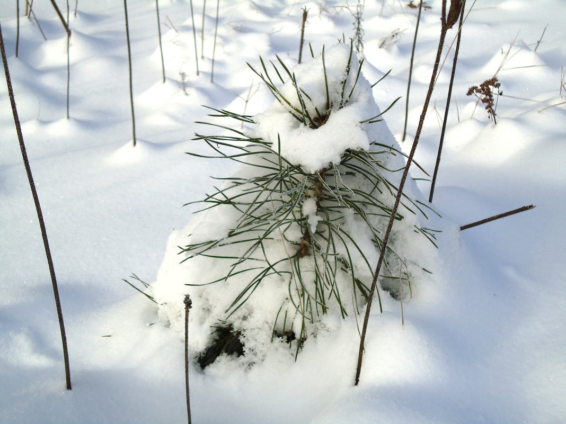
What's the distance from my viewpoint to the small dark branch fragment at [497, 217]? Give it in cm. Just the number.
57.0
